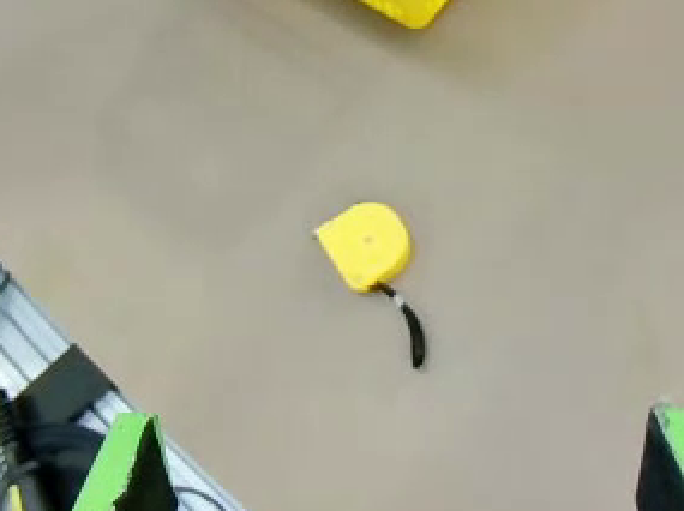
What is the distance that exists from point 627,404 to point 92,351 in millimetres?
411

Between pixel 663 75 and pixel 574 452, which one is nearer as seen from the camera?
pixel 574 452

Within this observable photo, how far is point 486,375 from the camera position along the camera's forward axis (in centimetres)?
59.8

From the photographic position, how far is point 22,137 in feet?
2.53

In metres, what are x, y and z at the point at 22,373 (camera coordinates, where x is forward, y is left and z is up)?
(0.861, 0.330, -0.126)

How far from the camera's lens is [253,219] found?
26.80 inches

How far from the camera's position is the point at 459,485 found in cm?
58.0

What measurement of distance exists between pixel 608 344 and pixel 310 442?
22.0cm

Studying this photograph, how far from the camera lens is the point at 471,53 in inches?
26.62

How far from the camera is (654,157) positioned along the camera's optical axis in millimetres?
612

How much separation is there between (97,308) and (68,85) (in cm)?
22.2

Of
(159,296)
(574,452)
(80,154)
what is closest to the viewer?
(574,452)

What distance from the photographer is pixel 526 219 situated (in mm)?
624

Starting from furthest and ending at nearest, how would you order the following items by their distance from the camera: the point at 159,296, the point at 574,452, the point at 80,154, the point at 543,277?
the point at 80,154
the point at 159,296
the point at 543,277
the point at 574,452

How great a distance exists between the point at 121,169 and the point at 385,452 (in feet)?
1.08

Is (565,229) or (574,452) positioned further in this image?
(565,229)

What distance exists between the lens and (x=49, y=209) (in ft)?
2.42

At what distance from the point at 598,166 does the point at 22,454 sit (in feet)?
1.93

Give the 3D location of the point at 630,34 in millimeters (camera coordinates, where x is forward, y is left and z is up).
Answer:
(645, -227, 172)

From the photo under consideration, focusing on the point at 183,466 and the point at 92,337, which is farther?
the point at 183,466

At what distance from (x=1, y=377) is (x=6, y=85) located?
11.90 inches

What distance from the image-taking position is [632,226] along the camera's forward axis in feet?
1.98

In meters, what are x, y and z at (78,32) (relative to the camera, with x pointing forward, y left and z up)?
(0.793, 0.256, 0.209)
